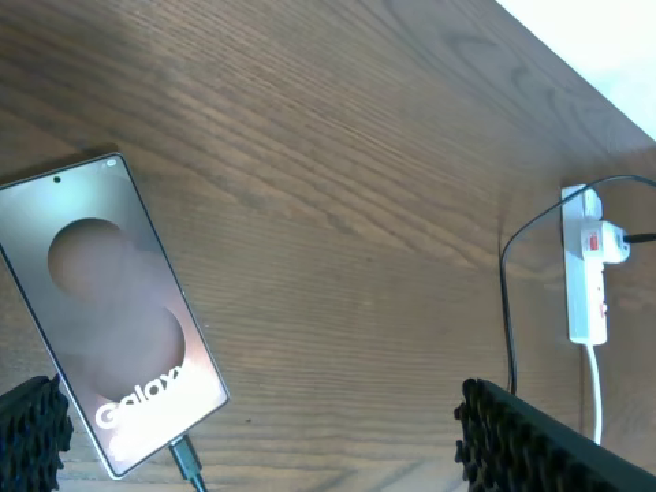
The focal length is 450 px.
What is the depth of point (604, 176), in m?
0.707
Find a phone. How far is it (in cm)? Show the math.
Position in the image: (69, 223)
Edge pixels: (47, 174), (174, 437)
Size in the image = √((174 − 47)² + (437 − 174)²) = 292 px
Real size ≈ 15.9 cm
Depth = focal length × real size ÷ size in the image = 450 × 15.9 ÷ 292 = 24.5 cm
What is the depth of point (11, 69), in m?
0.235
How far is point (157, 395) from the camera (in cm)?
24.7
